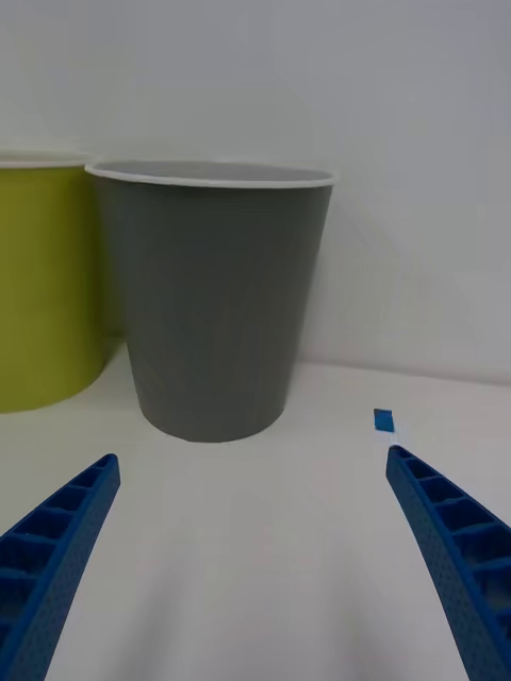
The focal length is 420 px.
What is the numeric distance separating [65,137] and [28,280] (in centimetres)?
19.5

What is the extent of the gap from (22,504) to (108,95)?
1.300 feet

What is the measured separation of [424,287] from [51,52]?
463 mm

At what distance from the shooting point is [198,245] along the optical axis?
0.290 metres

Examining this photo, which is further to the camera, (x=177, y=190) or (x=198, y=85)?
(x=198, y=85)

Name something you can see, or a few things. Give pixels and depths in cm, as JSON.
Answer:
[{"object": "light green bin", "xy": [42, 288], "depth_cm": 36.9}, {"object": "gray bin", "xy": [217, 301], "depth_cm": 31.7}]

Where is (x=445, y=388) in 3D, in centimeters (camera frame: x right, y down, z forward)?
(23.3, 5.4, 50.0)

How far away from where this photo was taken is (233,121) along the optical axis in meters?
0.420

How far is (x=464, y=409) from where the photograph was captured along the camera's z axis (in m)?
0.464

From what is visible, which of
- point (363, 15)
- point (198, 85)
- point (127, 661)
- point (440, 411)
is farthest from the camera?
point (440, 411)

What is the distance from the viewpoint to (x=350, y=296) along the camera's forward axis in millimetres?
490

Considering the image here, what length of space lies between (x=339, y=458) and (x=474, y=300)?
0.247 meters

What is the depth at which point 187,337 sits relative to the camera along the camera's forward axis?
1.100 feet

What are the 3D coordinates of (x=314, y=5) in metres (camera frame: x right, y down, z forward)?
(0.057, -0.303, 0.370)

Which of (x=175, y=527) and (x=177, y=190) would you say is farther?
(x=175, y=527)

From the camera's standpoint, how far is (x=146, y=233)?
0.961 ft

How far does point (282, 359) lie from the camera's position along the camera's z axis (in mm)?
379

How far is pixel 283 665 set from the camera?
22.6 cm
